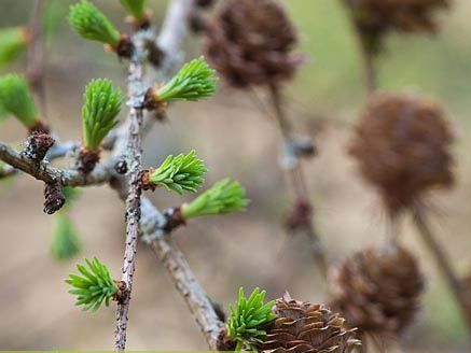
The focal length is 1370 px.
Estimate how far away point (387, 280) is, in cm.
38.3
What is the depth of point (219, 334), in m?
0.27
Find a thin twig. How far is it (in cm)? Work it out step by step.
Location: (132, 189)
Endpoints: (123, 349), (136, 37)
Size in the image = √((136 - 123)² + (349 - 37)²) = 312 px
Actual size ≈ 6.2 cm
Depth = focal length × actual size / size in the image = 1370 × 6.2 / 312 = 27.2 cm
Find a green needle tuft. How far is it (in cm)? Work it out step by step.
Location: (99, 111)
Endpoints: (92, 150), (106, 79)
Size in the image = √((106 - 92)² + (150 - 79)²) = 72 px
Actual size ≈ 1.5 cm
Depth = focal length × actual size / size in the image = 1370 × 1.5 / 72 = 28.5 cm
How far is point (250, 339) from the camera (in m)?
0.27
